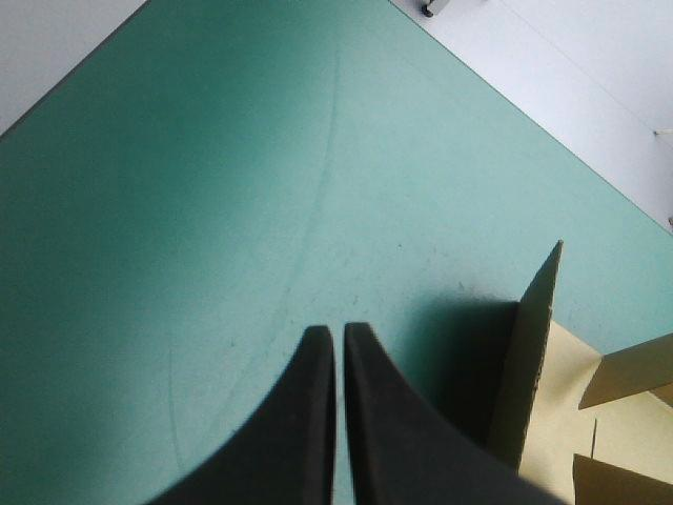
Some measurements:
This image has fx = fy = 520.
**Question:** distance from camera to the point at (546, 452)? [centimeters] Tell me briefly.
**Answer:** The point at (546, 452) appears at a camera distance of 43cm.

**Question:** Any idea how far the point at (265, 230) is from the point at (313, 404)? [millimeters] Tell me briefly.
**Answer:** The point at (313, 404) lies at a distance from the point at (265, 230) of about 305mm.

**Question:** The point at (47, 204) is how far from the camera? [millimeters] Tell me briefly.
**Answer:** The depth of the point at (47, 204) is 321mm.

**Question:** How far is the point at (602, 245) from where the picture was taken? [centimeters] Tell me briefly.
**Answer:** The point at (602, 245) sits 57cm from the camera.

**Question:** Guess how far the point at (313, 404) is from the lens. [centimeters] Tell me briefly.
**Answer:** The point at (313, 404) has a depth from the camera of 8cm.

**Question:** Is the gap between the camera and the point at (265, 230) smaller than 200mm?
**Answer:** no

